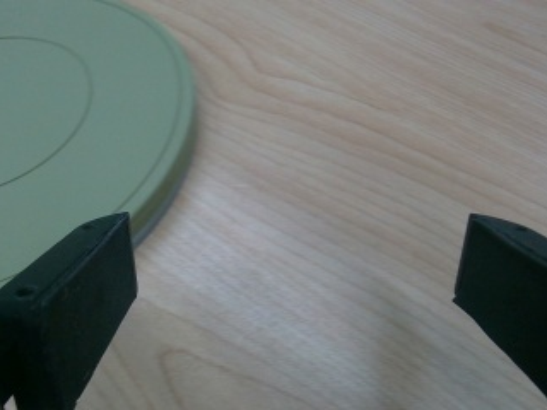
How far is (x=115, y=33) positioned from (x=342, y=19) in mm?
115

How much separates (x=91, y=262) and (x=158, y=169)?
0.068m

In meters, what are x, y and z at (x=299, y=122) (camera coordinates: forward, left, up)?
(0.160, -0.011, 0.036)

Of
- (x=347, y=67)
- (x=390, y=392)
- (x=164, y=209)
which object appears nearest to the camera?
(x=390, y=392)

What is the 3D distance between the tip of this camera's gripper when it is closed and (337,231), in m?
0.028

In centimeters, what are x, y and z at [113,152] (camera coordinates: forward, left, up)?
(13.5, 5.9, 1.9)

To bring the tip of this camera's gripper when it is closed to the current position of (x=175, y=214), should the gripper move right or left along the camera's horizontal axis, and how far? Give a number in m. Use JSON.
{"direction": "left", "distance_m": 0.041}

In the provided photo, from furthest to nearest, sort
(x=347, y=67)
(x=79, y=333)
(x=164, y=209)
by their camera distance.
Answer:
(x=347, y=67), (x=164, y=209), (x=79, y=333)

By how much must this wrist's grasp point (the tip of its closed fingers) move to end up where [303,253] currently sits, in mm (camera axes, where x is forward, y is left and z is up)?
(17, -5, -10)

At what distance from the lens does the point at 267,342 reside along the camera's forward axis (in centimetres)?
11.4

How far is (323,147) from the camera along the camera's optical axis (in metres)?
0.153

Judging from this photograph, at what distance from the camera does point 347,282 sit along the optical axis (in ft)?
0.409

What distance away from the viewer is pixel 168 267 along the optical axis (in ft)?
0.408

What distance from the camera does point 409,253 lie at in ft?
0.431

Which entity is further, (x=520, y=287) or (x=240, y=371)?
(x=240, y=371)

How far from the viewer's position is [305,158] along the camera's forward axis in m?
0.150

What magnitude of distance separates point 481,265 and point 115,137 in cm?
12.6

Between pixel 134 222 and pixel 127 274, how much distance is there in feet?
0.144

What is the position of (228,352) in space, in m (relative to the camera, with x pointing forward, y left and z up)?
(0.112, 0.014, -0.045)

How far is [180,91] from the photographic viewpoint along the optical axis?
0.152m

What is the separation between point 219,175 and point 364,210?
0.057 m

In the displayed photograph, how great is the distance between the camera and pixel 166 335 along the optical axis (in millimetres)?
113

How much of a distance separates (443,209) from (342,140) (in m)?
0.047

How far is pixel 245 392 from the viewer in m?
0.107

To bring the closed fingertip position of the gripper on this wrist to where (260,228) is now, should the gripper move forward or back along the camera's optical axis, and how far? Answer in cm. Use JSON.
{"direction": "forward", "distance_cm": 2.1}

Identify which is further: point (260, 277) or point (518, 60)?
point (518, 60)
